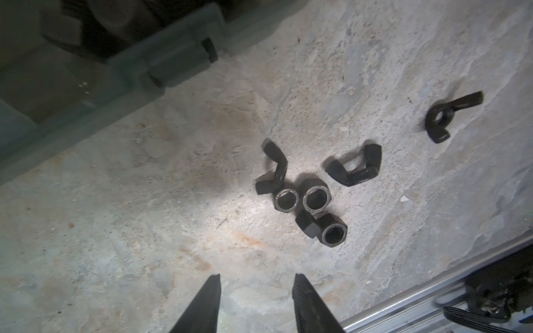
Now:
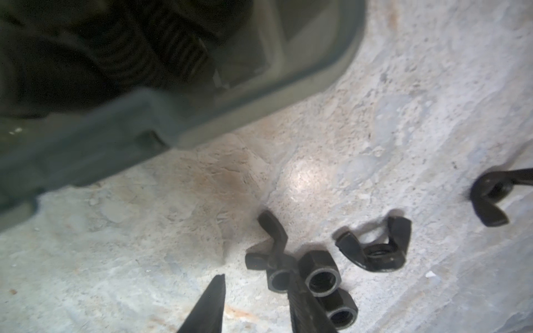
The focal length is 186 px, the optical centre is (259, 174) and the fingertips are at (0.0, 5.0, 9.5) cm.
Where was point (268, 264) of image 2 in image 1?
[273, 185]
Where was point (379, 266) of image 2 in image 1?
[358, 179]
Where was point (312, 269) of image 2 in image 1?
[308, 188]
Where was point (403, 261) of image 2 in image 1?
[375, 173]
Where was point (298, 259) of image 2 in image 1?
[297, 186]
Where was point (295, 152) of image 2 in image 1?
[289, 93]
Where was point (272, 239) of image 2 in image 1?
[276, 164]
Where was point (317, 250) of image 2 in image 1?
[311, 178]
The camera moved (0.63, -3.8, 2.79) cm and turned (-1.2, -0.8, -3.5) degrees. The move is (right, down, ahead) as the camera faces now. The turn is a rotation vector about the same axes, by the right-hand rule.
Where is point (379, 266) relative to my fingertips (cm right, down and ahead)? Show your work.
Same point in image 1: (358, 179)
Lens distortion: small
Without the rotation = (358, 179) rotated by (1.2, 0.8, 3.5) degrees = (361, 181)
Shift in y = 181 − 266 = -85 px
Pixels from centre = 181 − 174 = 7 px
Depth = (focal length × move down − pixels from centre × move ahead) / shift = (186 × (-3.8) − 7 × 2.79) / (-85) = (-706.8 − 19.53) / (-85) = -726.33 / (-85) = 8.5 cm
Right of the camera ≈ 5.5 cm
Down from the camera ≈ 4.0 cm
From the fingertips = (right, down, depth) − fingertips = (5.5, 4.0, 8.5) − (0.0, 5.0, 9.5) = (5.5, -1.0, -1.0) cm
If I closed now, would that point be between the fingertips? no
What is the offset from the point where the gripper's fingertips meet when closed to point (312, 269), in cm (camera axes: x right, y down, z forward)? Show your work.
Same point in image 1: (308, 188)
Lens distortion: small
Without the rotation = (308, 188) rotated by (1.2, 0.8, 3.5) degrees = (310, 187)
Shift in y = 187 − 269 = -82 px
Pixels from centre = 187 − 174 = 13 px
Depth = (focal length × move down − pixels from centre × move ahead) / shift = (186 × (-3.8) − 13 × 2.79) / (-82) = (-706.8 − 36.27) / (-82) = -743.07 / (-82) = 9.1 cm
Right of the camera ≈ 2.6 cm
Down from the camera ≈ 4.3 cm
From the fingertips = (right, down, depth) − fingertips = (2.6, 4.3, 9.1) − (0.0, 5.0, 9.5) = (2.6, -0.7, -0.4) cm
If I closed now, would that point be between the fingertips? maybe
